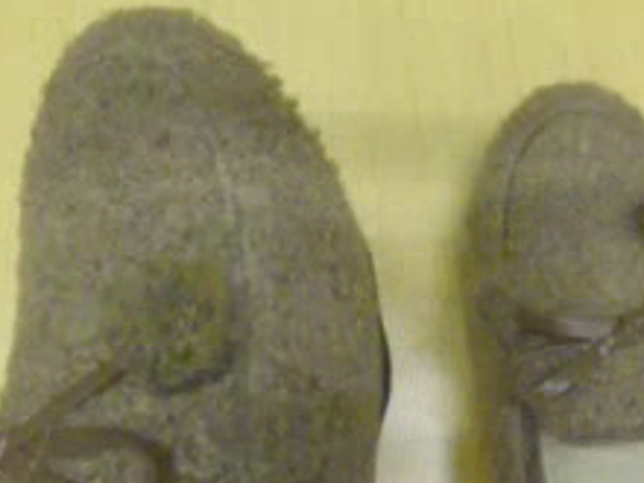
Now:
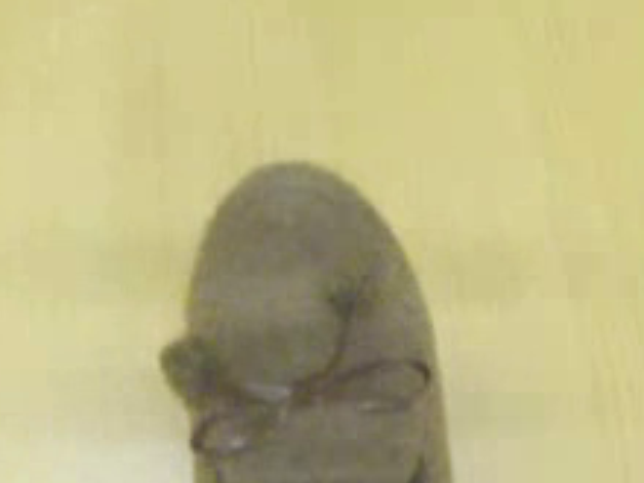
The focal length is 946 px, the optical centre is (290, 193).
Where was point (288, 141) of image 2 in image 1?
[541, 60]
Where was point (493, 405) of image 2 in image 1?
out of view
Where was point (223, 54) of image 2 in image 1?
out of view
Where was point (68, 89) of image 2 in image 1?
[309, 1]
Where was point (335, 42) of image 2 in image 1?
out of view
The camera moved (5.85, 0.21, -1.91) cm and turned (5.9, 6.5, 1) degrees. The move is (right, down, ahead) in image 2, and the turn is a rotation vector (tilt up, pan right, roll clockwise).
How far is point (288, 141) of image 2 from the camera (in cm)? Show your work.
Match in image 1: (541, 60)
Lens distortion: too large to triangulate
Depth by eye: about 38.5 cm
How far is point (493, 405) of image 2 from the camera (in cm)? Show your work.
Match in image 1: out of view, so can't triangulate
Depth by eye: about 33.3 cm
